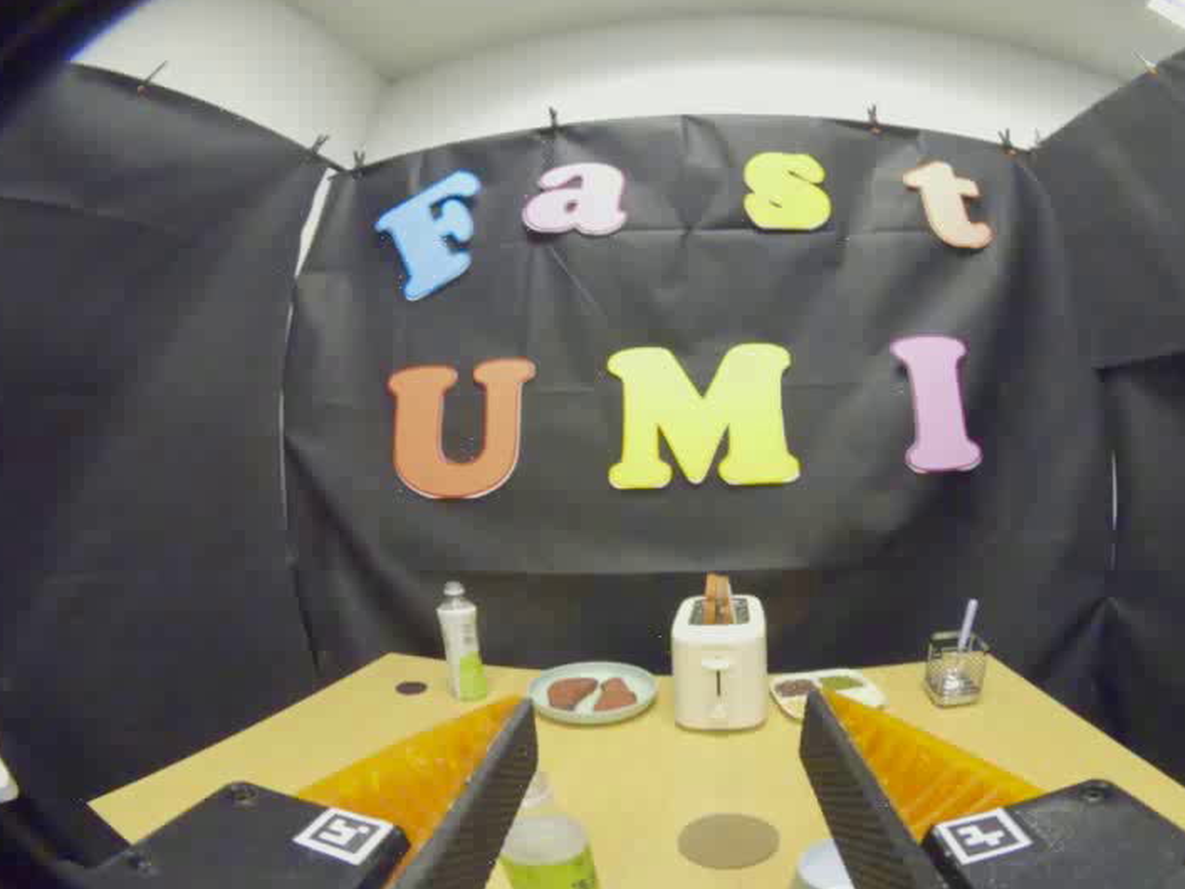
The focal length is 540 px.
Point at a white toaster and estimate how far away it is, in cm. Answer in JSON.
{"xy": [719, 661], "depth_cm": 66.9}
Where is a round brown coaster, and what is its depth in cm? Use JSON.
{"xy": [729, 841], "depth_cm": 41.1}
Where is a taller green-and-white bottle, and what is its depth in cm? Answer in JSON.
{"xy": [459, 643], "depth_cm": 74.5}
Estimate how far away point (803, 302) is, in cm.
99.2
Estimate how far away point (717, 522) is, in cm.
95.9
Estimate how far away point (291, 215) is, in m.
0.90
